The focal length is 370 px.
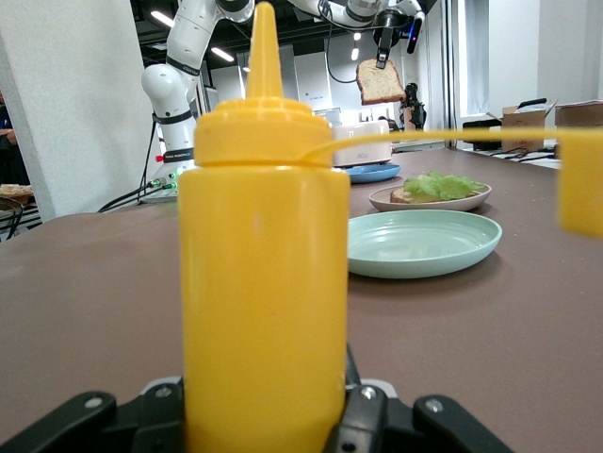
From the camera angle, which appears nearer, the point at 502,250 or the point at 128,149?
the point at 502,250

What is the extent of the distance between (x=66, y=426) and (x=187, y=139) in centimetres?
115.5

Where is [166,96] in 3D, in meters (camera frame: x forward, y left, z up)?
(1.085, 0.412, 0.393)

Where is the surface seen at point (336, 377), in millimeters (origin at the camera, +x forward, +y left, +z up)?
(103, -9, -42)

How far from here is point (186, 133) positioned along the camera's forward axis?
1.154m

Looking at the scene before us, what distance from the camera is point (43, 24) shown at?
3.424ft

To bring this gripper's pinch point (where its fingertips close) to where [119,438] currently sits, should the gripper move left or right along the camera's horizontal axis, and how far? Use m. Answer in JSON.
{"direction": "left", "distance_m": 0.041}

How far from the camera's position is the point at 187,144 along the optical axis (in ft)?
3.813

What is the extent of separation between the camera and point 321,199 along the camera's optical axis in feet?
0.307

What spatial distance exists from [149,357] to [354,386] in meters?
0.207

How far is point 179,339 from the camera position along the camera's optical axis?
0.292m

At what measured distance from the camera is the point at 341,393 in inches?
4.19

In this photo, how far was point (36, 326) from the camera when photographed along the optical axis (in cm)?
35.1

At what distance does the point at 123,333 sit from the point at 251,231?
0.280m

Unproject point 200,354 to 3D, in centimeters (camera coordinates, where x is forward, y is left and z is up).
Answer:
(9.6, 2.7, -3.3)

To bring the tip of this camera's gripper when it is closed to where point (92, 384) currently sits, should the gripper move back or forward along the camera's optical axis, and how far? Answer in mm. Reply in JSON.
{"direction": "forward", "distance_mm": 82}

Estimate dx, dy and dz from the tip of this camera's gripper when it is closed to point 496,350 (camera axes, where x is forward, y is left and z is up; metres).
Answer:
(0.062, -0.131, -0.017)

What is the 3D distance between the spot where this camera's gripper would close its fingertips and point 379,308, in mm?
152

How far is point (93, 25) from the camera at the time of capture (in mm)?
1247

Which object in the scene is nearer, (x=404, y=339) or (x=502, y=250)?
(x=404, y=339)

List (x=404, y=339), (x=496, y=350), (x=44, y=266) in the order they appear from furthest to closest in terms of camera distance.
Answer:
(x=44, y=266) → (x=404, y=339) → (x=496, y=350)

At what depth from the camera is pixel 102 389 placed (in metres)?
0.239

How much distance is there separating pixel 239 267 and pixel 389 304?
23.7 cm

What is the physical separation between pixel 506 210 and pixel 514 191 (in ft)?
0.523

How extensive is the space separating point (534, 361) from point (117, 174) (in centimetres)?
143.7

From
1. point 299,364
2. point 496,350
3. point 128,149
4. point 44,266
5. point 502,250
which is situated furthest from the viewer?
point 128,149

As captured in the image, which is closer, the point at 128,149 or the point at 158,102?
the point at 158,102
